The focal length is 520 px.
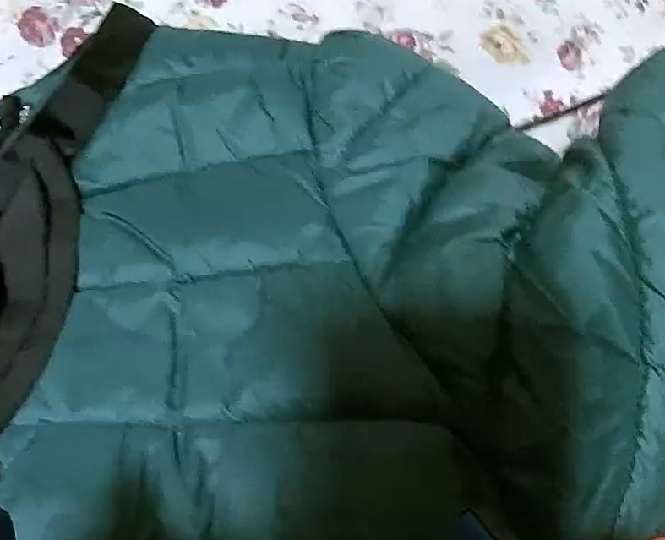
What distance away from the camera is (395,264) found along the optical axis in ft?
0.551

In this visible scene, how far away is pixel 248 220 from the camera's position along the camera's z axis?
19.1 centimetres

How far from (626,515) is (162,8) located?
0.303 metres

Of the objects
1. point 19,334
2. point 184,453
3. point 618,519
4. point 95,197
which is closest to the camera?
point 618,519

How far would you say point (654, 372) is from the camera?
0.413 ft

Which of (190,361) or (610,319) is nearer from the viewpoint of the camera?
(610,319)

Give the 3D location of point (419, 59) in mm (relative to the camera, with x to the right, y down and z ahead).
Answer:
(43, -97, 226)

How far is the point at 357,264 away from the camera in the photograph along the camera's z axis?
6.86 inches

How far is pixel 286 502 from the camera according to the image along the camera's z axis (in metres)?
0.139

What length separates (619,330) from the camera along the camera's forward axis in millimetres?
130

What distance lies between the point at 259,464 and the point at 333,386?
0.032 meters

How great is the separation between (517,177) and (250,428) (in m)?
0.137

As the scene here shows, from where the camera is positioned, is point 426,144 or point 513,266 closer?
point 513,266

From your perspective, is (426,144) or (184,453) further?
(426,144)

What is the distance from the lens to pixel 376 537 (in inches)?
5.17

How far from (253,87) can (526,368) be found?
157 mm

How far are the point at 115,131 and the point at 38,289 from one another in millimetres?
80

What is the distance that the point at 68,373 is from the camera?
0.165 metres

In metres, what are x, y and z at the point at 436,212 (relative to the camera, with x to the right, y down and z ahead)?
(0.035, -0.020, 0.174)

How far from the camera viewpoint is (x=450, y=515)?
13.3cm

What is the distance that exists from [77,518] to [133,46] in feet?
0.688

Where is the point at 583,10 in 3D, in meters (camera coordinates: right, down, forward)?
(0.156, -0.159, 0.260)

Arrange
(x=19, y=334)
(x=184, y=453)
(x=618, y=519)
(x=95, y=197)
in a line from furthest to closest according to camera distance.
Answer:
(x=95, y=197), (x=19, y=334), (x=184, y=453), (x=618, y=519)
